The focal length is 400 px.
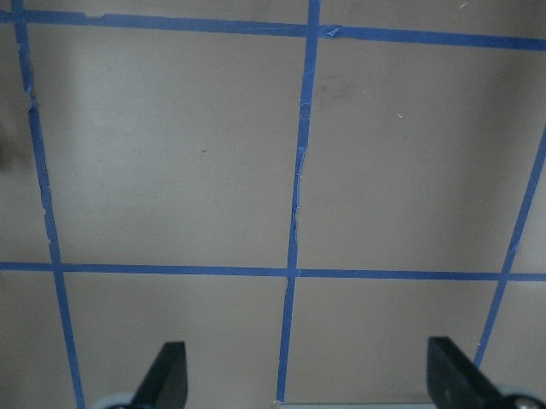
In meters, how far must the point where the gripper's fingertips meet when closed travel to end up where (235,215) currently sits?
0.245

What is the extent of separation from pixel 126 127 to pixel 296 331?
0.284 metres

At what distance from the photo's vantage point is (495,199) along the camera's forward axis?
15.82 inches

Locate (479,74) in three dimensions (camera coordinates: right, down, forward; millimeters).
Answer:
(184, -118, 355)

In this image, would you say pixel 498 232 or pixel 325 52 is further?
pixel 498 232

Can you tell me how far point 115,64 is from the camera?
33.8 cm

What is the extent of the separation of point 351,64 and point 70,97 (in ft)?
0.813

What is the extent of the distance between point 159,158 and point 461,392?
12.50 inches

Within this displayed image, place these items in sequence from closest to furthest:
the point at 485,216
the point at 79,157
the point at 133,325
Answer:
the point at 79,157 → the point at 485,216 → the point at 133,325

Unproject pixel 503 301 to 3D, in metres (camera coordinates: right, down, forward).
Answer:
(0.261, 0.109, 0.450)

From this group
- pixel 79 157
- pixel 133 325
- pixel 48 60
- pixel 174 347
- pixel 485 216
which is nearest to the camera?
pixel 174 347

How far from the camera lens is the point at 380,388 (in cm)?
49.0

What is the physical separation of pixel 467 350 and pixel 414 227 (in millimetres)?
185

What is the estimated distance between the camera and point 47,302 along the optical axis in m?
0.423

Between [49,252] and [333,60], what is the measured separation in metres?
0.335

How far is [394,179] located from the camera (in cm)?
38.9

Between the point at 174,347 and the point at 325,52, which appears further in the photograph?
the point at 325,52

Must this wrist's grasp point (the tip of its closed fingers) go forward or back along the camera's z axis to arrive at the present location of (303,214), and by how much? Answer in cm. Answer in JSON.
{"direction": "forward", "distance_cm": 23.8}

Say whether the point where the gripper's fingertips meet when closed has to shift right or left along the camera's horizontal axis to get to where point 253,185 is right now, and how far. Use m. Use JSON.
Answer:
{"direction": "left", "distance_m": 0.032}

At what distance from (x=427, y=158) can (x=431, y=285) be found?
0.147m

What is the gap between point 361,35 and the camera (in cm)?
33.9

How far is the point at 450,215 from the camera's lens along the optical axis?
0.406 meters

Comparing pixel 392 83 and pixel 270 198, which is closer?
pixel 392 83

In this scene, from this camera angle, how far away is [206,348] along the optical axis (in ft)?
1.493

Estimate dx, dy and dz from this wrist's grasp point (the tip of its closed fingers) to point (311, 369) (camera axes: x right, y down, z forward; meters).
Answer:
(0.033, 0.138, 0.314)

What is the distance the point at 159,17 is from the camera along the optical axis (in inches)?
12.85

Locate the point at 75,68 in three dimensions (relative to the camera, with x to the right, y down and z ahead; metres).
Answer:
(-0.170, -0.118, 0.338)
